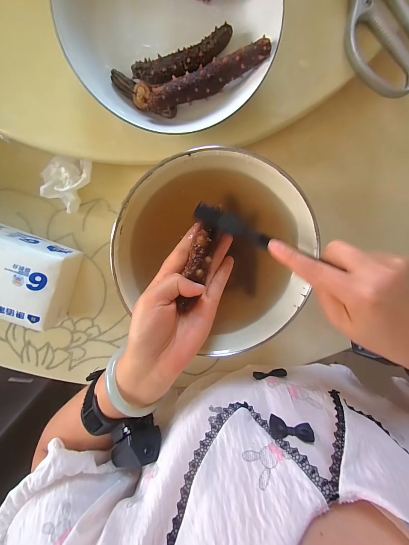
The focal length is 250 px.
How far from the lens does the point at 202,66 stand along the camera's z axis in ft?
0.733

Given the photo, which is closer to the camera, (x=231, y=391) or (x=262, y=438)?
(x=262, y=438)

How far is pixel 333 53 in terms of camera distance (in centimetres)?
24.7

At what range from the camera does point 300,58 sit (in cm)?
24.9

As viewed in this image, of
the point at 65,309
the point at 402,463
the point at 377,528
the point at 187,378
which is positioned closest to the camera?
the point at 377,528

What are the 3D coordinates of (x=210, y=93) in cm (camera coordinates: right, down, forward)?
(0.5, -16.5, 22.9)

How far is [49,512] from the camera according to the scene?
22.4 cm

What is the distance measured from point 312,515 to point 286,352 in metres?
0.217

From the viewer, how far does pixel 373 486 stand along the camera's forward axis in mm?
169

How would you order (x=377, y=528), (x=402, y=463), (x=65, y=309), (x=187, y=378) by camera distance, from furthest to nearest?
(x=187, y=378), (x=65, y=309), (x=402, y=463), (x=377, y=528)

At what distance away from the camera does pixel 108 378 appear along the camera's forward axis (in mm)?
236

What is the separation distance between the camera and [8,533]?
23.0cm

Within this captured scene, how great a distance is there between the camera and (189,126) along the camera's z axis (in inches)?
9.05

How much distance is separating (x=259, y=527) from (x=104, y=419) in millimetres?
164

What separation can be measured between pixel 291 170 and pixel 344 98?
3.80 inches

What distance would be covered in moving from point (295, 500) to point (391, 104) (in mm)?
417

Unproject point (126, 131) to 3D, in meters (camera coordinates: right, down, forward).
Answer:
(-0.078, -0.142, 0.250)

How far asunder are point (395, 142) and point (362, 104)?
0.067 metres

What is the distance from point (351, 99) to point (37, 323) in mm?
443

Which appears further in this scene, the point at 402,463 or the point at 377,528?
the point at 402,463

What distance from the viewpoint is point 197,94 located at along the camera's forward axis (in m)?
0.227

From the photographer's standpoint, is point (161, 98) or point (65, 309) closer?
point (161, 98)

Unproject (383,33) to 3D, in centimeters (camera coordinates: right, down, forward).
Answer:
(17.5, -23.3, 24.3)
